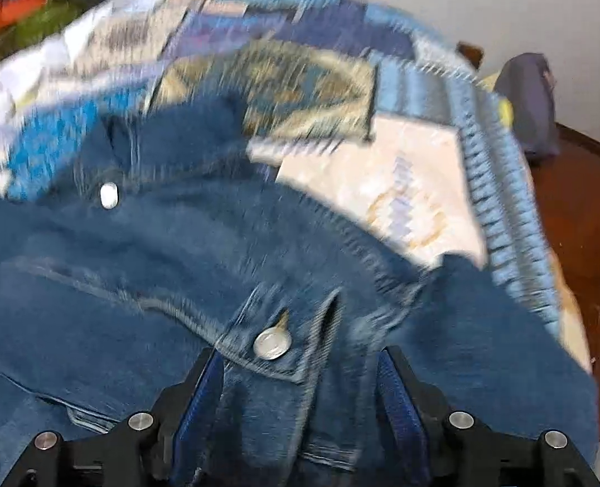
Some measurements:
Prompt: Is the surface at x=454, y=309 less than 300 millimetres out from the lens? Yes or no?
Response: yes

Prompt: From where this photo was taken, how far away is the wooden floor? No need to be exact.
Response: about 1071 millimetres

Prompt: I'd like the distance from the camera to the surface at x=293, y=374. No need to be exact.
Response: about 150 millimetres

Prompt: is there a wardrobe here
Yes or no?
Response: no

